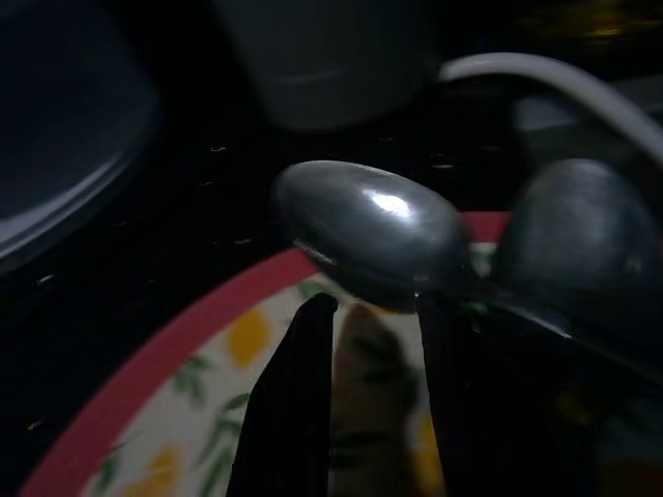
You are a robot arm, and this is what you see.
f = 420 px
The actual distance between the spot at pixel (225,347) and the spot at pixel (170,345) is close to 20 millimeters.
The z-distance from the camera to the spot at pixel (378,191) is 128 millimeters.
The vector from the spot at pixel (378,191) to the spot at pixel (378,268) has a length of 24 millimeters.
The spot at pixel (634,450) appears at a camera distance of 94 millimeters.
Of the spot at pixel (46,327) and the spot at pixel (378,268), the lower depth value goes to the spot at pixel (378,268).
